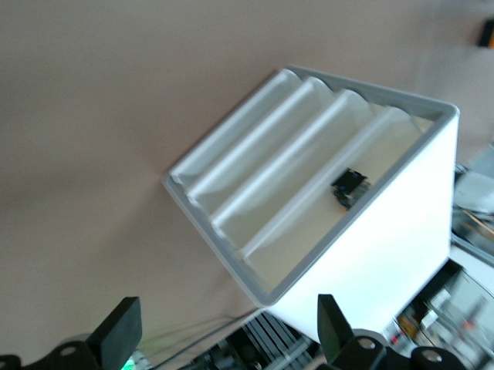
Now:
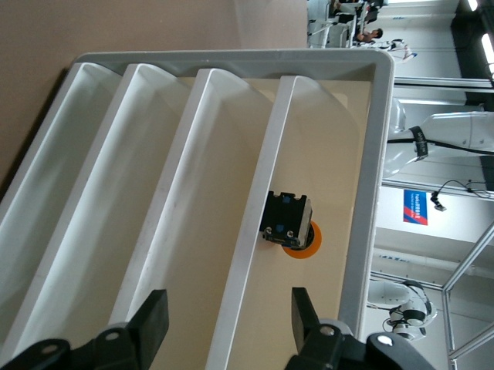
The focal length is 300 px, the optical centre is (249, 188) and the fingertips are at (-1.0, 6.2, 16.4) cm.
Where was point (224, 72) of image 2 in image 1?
[356, 95]
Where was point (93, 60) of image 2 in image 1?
[293, 69]
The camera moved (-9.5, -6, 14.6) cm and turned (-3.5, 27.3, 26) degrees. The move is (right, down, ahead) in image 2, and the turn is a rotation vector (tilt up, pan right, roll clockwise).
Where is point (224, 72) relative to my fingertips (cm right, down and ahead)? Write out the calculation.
Same point in image 1: (356, 95)
Lens distortion: small
With the camera's turn undone = (356, 95) rotated by (3.5, -27.3, -26) degrees = (158, 71)
Parallax in x = 158 - 224 = -66 px
Pixels from centre = 158 - 249 = -91 px
Depth = (focal length · move right - pixels from centre · move ahead) / parallax = (300 · (-9.5) - (-91) · 14.6) / (-66) = (-2850 - (-1328.6)) / (-66) = -1521.4 / (-66) = 23.1 cm
Right of the camera = (x - centre x) · depth / focal length = (224 - 249) · 23.1 / 300 = -1.9 cm
Down from the camera = (y - centre y) · depth / focal length = (72 - 188) · 23.1 / 300 = -8.9 cm
Offset = (right, down, depth) - fingertips = (-1.9, -8.9, 23.1) - (-1.0, 6.2, 16.4) = (-0.9, -15.1, 6.7) cm
Between the fingers? no
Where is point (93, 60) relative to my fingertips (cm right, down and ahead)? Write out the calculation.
Same point in image 1: (293, 69)
Lens distortion: small, but the shift is too small to rely on once the turn is undone
Estimated depth ≈ 27.8 cm
Right of the camera ≈ -14.6 cm
Down from the camera ≈ -12.0 cm
Offset = (right, down, depth) - fingertips = (-14.6, -12.0, 27.8) - (-1.0, 6.2, 16.4) = (-13.6, -18.2, 11.4) cm
Between the fingers? no
